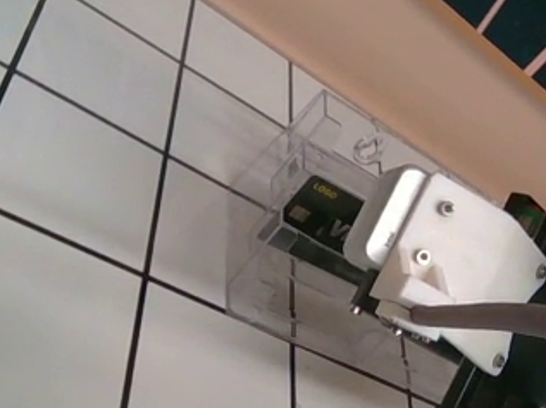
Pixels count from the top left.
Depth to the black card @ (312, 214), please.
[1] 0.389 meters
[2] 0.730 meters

1

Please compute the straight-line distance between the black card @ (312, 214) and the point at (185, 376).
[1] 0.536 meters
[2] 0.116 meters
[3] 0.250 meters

2

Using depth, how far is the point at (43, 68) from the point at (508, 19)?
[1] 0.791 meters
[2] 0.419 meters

2

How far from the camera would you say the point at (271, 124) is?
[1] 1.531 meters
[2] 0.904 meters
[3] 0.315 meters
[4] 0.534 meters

4

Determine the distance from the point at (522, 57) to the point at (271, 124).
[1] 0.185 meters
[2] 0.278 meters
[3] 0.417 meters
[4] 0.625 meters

2

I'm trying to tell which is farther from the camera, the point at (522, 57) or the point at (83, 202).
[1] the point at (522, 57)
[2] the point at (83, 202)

1

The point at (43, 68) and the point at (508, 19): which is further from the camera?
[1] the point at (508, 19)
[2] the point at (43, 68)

1

